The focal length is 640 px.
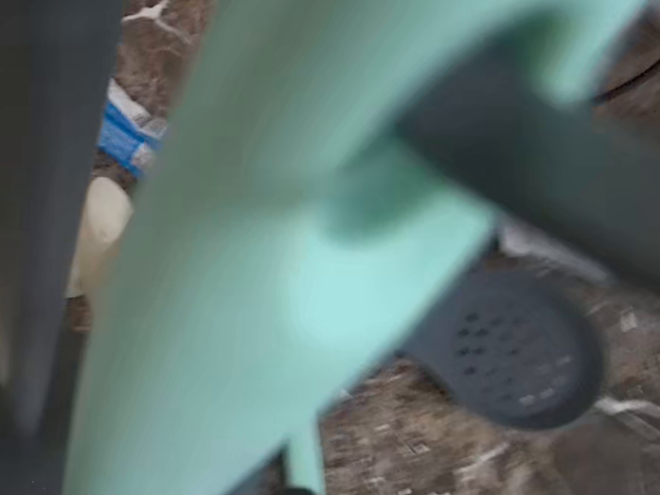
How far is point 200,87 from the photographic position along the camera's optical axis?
4.9cm

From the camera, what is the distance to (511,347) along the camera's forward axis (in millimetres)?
525

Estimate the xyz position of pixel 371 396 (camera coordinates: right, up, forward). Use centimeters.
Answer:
(2.1, -9.1, 47.7)

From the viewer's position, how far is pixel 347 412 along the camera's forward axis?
0.465 meters

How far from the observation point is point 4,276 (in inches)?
4.66

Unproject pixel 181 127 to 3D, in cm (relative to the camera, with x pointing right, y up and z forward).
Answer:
(-1.2, 0.9, 5.0)

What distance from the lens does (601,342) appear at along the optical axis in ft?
1.854

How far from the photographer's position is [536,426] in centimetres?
52.1

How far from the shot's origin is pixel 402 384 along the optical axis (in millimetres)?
490

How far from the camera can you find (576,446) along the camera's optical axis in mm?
530

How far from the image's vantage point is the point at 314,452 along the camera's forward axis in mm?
435
